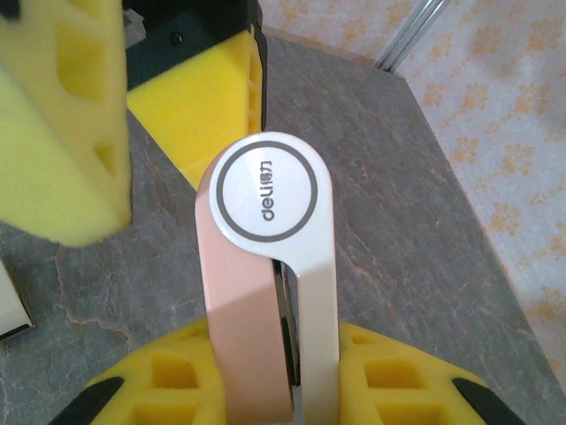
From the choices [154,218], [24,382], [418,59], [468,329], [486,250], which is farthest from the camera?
[418,59]

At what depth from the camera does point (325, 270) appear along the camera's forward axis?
0.231ft

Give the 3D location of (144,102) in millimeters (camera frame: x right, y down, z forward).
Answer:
(-55, -42, 134)

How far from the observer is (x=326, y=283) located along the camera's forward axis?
7.0 cm

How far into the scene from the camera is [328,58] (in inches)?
26.10

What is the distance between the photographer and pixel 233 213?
0.231 ft

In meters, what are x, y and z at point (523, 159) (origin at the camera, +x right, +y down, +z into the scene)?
(0.371, -0.078, 0.536)

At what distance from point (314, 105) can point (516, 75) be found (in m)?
0.330

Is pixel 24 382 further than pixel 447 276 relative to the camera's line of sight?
No

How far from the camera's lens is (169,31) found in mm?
130

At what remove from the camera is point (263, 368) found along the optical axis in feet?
0.237

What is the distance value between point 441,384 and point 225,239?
0.160 feet

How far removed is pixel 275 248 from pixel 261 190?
0.012 meters

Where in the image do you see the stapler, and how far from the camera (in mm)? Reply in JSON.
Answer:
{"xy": [266, 283], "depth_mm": 72}

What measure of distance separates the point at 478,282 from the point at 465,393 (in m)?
0.513

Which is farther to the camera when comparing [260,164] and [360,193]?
[360,193]

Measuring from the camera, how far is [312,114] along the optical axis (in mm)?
545

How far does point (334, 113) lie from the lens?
1.877 ft
